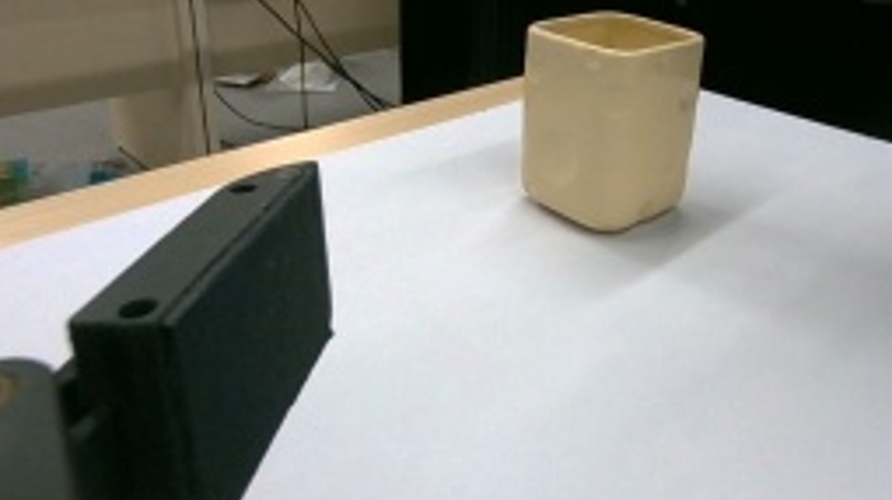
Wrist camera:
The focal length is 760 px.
**Tell me the width of the cup in the real world.**
About 10.0 cm, judging by the image.

